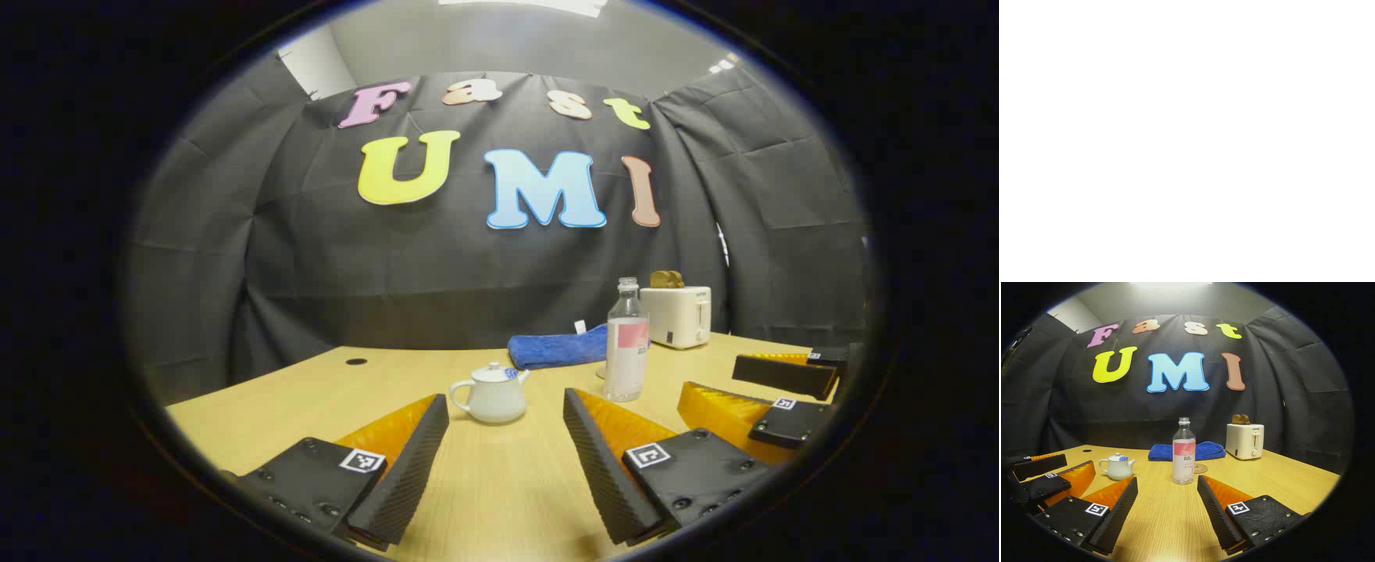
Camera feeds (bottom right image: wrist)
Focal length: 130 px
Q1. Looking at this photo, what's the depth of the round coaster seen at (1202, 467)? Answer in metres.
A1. 0.400 m

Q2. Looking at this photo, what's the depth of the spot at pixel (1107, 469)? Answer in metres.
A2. 0.265 m

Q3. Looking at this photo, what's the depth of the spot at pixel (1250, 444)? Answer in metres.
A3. 0.440 m

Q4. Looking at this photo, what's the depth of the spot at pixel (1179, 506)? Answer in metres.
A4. 0.188 m

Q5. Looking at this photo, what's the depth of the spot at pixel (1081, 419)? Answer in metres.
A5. 0.576 m

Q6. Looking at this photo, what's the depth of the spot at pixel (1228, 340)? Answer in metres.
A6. 0.725 m

